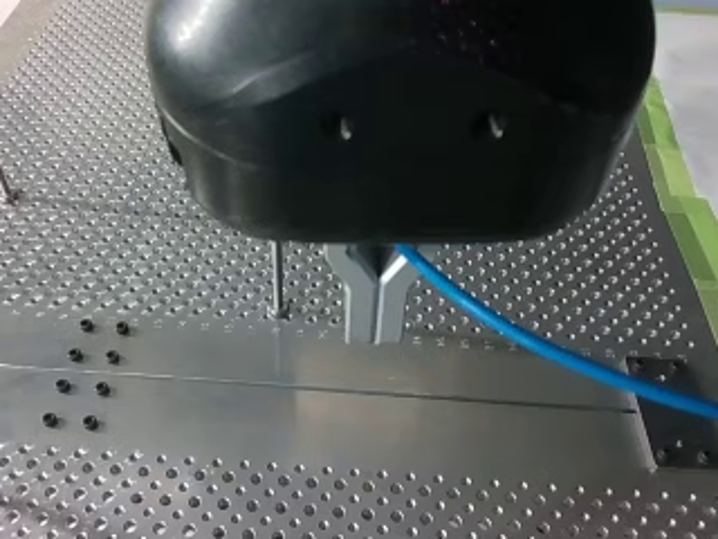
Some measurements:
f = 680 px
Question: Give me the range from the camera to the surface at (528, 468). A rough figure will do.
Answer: around 0.50m

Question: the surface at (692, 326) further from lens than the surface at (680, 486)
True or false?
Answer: true

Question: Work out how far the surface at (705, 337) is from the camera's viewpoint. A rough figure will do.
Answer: around 0.60m

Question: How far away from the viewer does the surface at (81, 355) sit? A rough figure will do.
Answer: around 0.54m

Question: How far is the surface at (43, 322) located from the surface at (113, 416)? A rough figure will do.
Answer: around 0.12m

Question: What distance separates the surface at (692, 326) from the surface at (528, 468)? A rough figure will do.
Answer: around 0.22m

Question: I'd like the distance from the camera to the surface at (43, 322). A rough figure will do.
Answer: around 0.56m

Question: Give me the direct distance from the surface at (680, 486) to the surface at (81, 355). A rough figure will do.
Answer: around 0.46m

